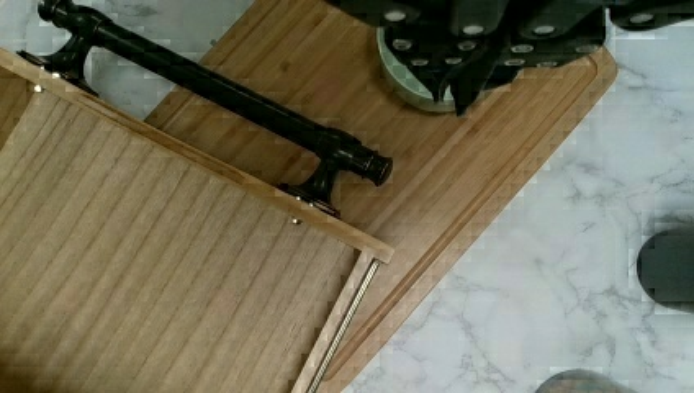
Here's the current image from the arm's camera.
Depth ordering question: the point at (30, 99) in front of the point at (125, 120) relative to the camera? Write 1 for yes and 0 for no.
0
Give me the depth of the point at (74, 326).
16.9in
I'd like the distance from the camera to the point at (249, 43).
18.6in
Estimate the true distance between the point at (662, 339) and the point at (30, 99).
23.3in
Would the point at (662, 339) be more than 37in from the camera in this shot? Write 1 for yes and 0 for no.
0
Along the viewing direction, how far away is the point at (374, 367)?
17.4in
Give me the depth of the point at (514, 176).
17.5in
